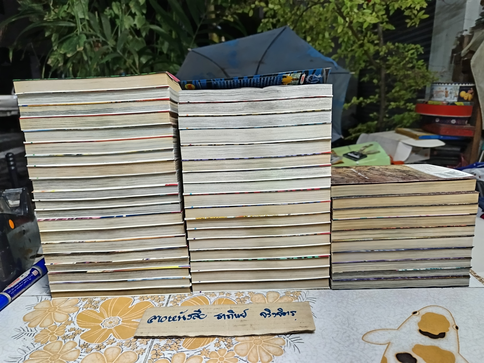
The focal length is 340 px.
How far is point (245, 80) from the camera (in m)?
0.439
